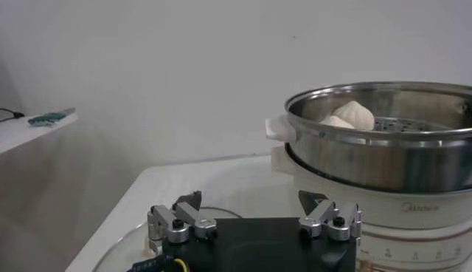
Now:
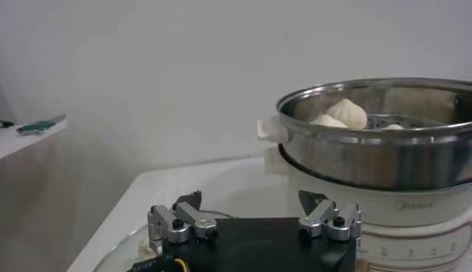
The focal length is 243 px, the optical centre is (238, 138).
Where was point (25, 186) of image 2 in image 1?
[33, 177]
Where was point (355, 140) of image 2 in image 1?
[363, 142]
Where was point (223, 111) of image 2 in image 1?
[229, 110]
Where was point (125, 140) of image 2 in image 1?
[132, 135]
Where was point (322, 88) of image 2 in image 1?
[330, 89]
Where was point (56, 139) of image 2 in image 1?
[65, 132]
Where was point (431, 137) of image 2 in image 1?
[439, 141]
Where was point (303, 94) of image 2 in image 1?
[311, 95]
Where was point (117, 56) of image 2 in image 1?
[128, 52]
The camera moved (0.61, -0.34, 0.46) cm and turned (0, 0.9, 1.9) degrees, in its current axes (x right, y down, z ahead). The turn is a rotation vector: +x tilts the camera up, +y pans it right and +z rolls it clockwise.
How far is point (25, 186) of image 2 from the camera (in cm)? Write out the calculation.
Same point in image 1: (33, 177)
Lens distortion: small
Corrected for the turn = (33, 177) rotated by (0, -0.9, -1.9) degrees = (28, 184)
Shift in x = 28 - 25 = 3 px, too small to triangulate
Depth ≈ 75.9 cm
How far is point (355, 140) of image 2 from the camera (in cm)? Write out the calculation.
Same point in image 1: (363, 142)
Lens distortion: small
Corrected for the turn = (363, 142) rotated by (0, -0.9, -1.9) degrees = (358, 138)
Shift in x = 358 - 355 = 3 px, too small to triangulate
Depth ≈ 26.2 cm
